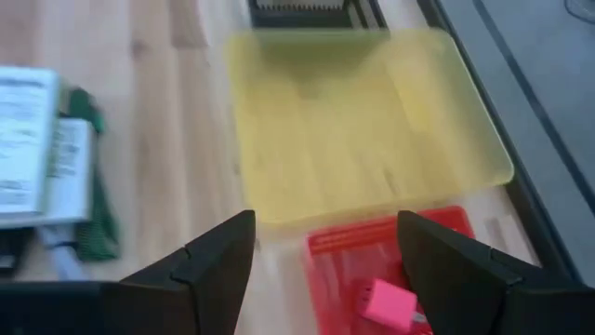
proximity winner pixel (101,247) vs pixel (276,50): Pixel (101,247).
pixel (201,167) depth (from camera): 29.8 cm.
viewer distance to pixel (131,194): 27.6 cm.
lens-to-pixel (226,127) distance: 31.9 cm.
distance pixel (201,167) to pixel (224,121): 5.7 cm.
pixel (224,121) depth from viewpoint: 32.1 cm.
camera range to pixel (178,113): 31.5 cm.
